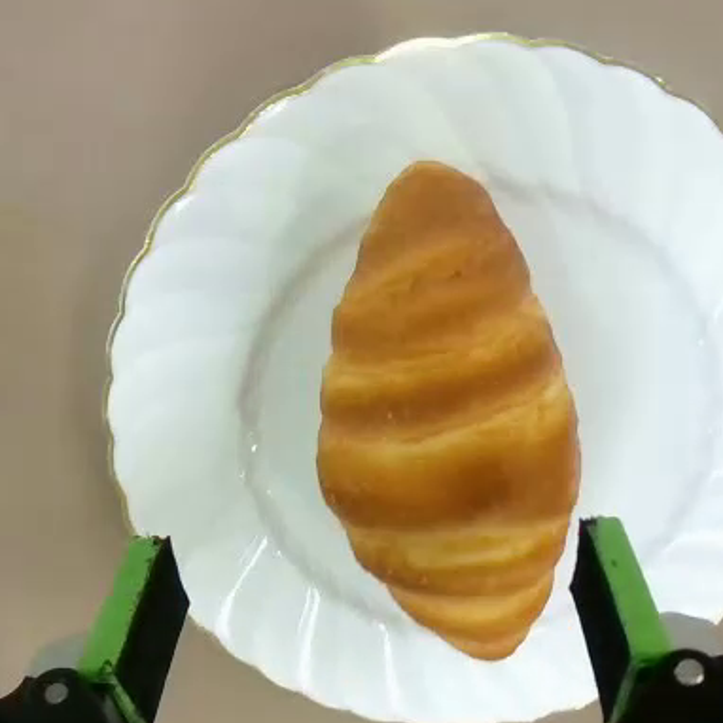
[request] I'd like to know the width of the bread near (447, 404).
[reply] 6.3 cm
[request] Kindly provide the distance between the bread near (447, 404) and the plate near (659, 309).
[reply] 7.5 cm
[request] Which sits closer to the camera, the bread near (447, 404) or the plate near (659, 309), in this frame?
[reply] The bread
